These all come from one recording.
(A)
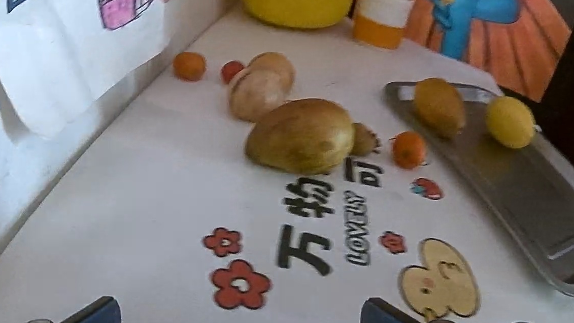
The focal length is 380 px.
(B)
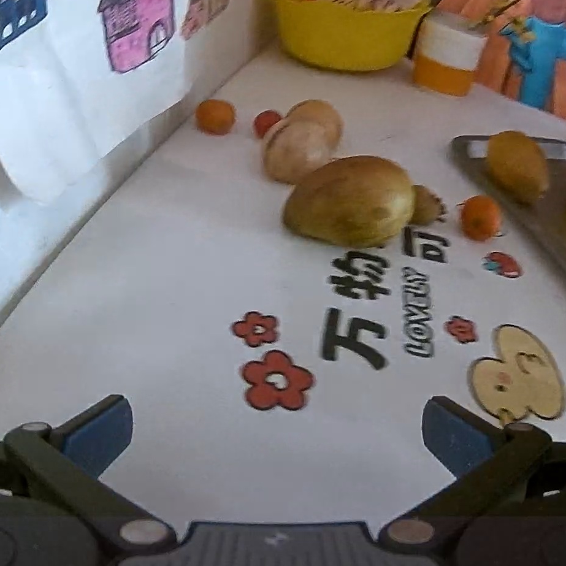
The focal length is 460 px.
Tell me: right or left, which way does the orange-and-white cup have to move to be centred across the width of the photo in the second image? left
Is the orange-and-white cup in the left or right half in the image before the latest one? right
